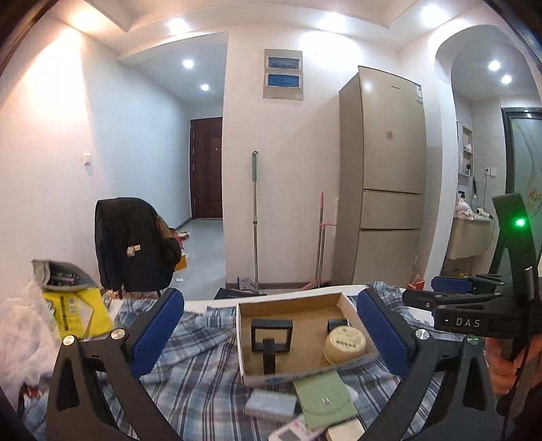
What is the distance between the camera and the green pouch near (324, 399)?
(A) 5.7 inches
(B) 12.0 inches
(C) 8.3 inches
C
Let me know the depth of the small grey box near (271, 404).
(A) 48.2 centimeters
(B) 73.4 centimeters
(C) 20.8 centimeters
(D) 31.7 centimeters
C
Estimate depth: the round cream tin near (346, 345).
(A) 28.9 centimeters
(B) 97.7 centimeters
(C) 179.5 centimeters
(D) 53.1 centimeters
A
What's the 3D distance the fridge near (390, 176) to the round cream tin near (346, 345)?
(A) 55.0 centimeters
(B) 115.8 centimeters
B
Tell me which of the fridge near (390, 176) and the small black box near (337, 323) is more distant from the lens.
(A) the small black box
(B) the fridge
B
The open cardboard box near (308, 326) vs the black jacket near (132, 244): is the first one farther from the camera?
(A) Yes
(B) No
B
